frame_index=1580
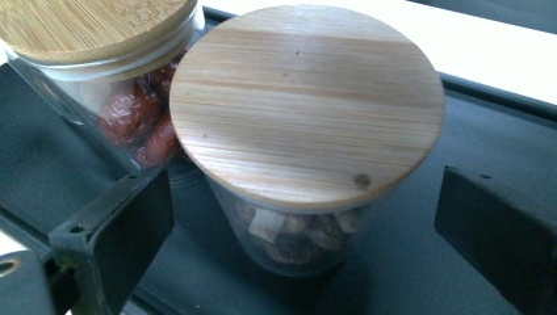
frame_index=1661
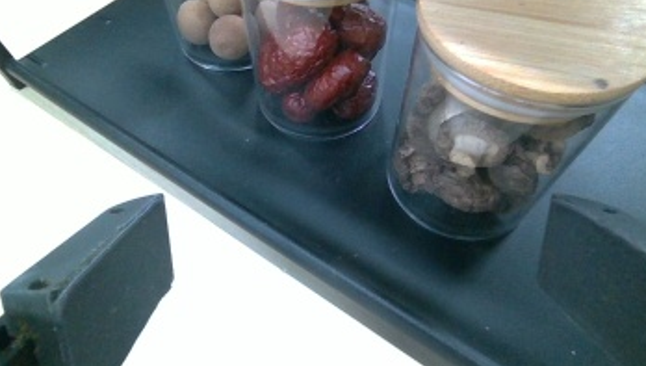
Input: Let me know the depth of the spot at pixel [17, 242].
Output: 6.9 inches
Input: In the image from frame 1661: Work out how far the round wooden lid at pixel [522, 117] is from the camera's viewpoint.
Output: 4.3 inches
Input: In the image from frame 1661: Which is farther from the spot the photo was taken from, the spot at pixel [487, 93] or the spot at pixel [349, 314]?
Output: the spot at pixel [349, 314]
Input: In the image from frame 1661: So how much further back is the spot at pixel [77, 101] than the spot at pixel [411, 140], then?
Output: 2.3 inches
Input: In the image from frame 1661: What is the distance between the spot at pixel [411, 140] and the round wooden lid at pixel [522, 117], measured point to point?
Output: 1.7 inches
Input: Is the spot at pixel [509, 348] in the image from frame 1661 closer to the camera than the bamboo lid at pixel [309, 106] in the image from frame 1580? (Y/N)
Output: N
